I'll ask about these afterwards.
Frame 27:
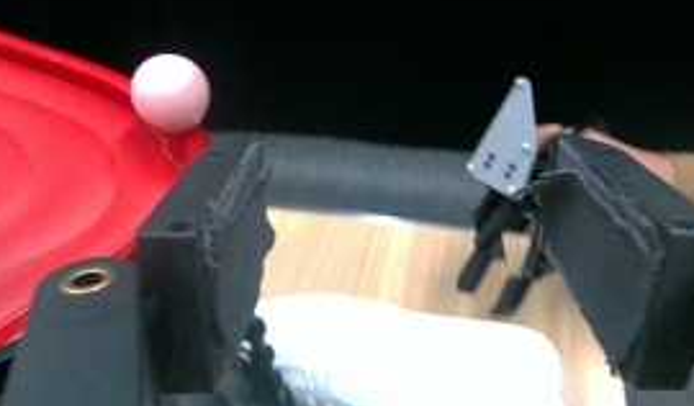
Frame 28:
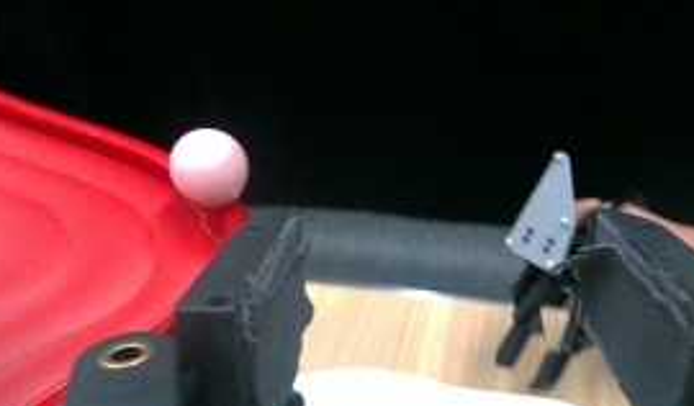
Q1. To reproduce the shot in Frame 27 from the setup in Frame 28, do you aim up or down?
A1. down

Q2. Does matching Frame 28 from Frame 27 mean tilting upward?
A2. yes

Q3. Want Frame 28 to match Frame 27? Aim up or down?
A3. down

